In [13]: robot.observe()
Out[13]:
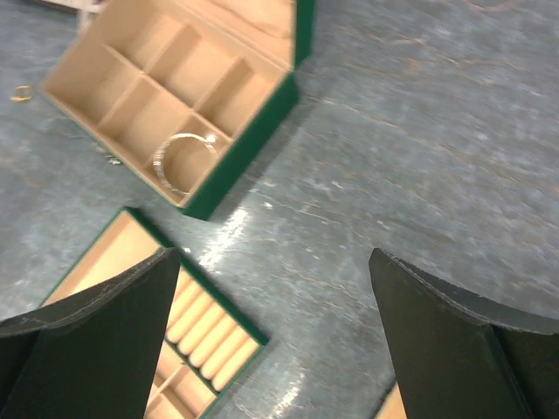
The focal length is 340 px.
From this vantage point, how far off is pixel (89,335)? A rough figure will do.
8 cm

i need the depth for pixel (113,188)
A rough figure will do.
41 cm

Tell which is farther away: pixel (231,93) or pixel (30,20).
Pixel (30,20)

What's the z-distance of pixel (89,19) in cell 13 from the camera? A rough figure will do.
44 cm

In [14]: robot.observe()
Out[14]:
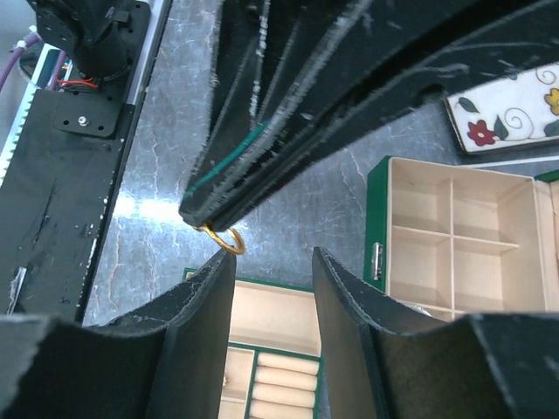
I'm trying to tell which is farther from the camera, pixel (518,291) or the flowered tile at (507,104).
The flowered tile at (507,104)

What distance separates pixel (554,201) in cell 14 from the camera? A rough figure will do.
37 cm

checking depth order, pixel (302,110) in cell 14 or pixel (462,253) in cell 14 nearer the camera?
Pixel (302,110) in cell 14

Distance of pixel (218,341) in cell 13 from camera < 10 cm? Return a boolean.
False

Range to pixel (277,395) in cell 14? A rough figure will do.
33 cm

